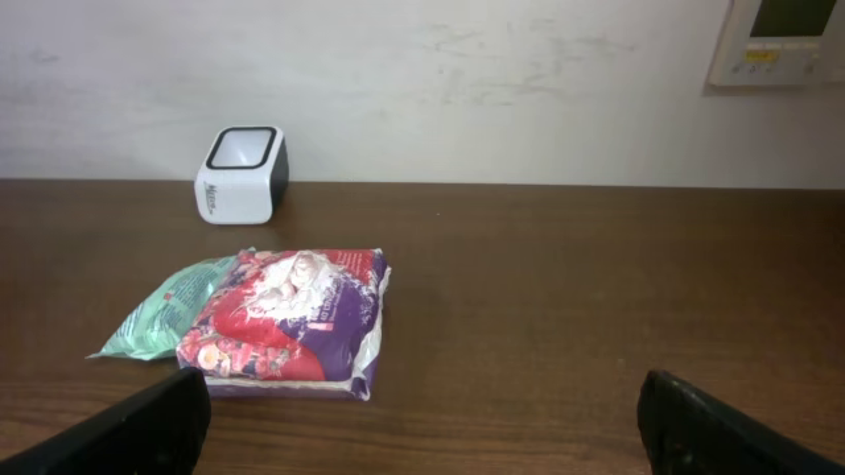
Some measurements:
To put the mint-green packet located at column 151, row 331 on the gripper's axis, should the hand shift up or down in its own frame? down
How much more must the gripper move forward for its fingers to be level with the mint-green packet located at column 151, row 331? about 17.0 centimetres
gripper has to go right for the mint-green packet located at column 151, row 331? no
